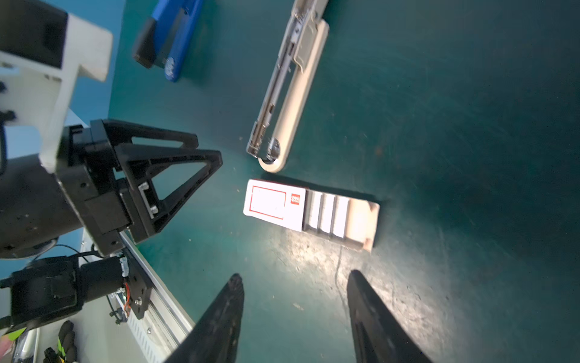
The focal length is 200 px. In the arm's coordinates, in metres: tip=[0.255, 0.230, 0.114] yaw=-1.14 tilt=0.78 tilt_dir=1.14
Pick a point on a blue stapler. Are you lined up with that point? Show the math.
Blue stapler: at (162, 43)
Spot straight below the gripper: (350, 237)
Gap right in the image ≈ -0.275 m
Gap up in the image ≈ 0.250 m
Image right, in the arm's axes = (cos(yaw), sin(yaw)) = (cos(-1.14), sin(-1.14)) = (0.418, -0.909)
Image up, in the arm's axes = (-sin(yaw), cos(yaw)) = (0.909, 0.418)
Move = gap right · image right + gap up · image up = -0.275 · (0.418, -0.909) + 0.250 · (0.909, 0.418) = (0.112, 0.354) m
New position = tip + move = (0.255, 0.230) + (0.112, 0.354) = (0.367, 0.584) m
Length of the move = √(0.112² + 0.354²) = 0.371 m
Lined up (within 0.02 m)? 0.371 ≥ 0.02, so no
